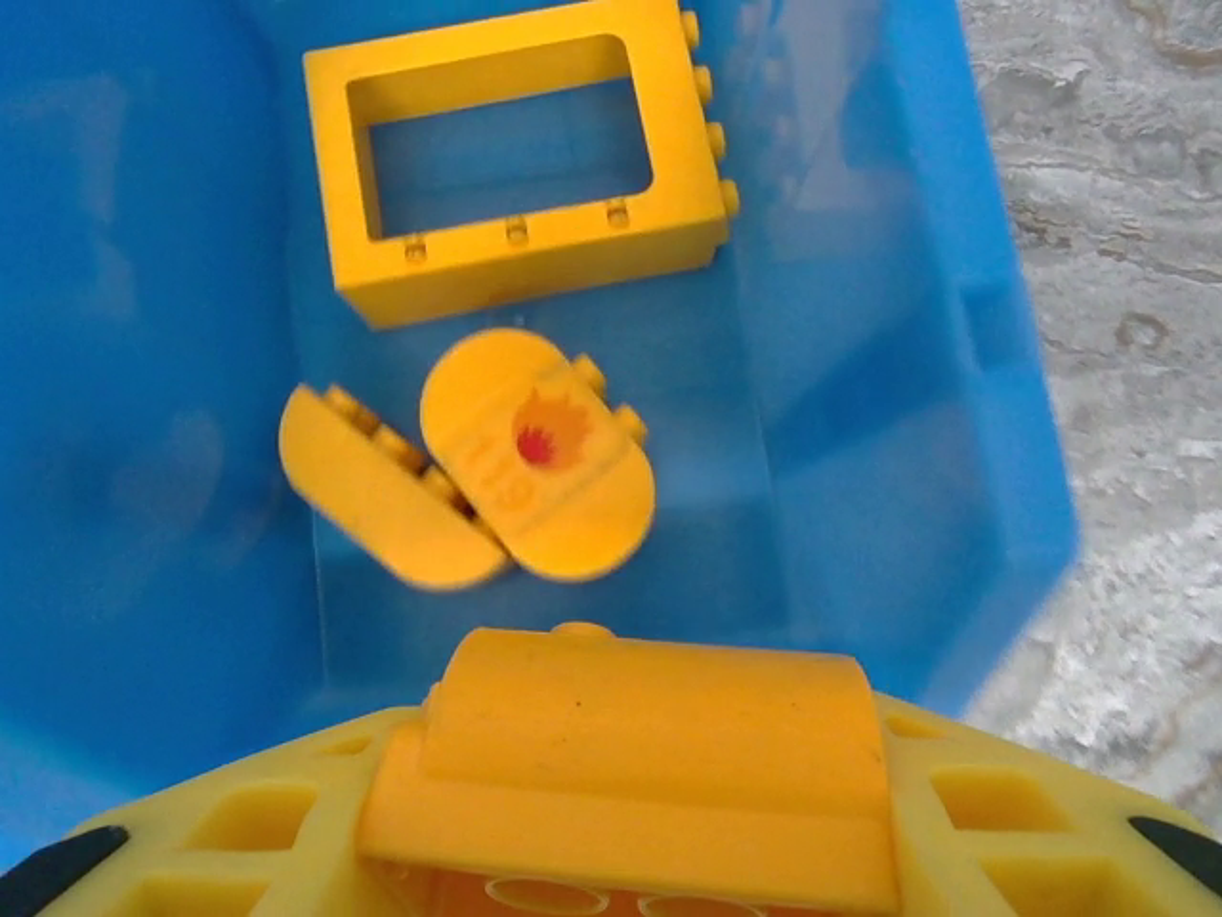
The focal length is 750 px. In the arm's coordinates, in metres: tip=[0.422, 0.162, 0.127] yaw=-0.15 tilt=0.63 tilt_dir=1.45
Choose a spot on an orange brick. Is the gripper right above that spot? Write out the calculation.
Orange brick: pixel (640, 755)
Where the gripper would land: (622, 741)
Gap right in the image ≈ 0.002 m
Gap up in the image ≈ 0.004 m
Image right, in the arm's axes = (cos(yaw), sin(yaw)) = (cos(-0.15), sin(-0.15)) = (0.989, -0.149)
Image up, in the arm's axes = (-sin(yaw), cos(yaw)) = (0.149, 0.989)
Move = gap right × image right + gap up × image up = 0.002 × (0.989, -0.149) + 0.004 × (0.149, 0.989) = (0.003, 0.004) m
Goal = tip + move = (0.422, 0.162) + (0.003, 0.004) = (0.425, 0.166) m
Distance to move = √(0.003² + 0.004²) = 0.005 m
Lined up (within 0.02 m)? 0.005 < 0.02, so yes
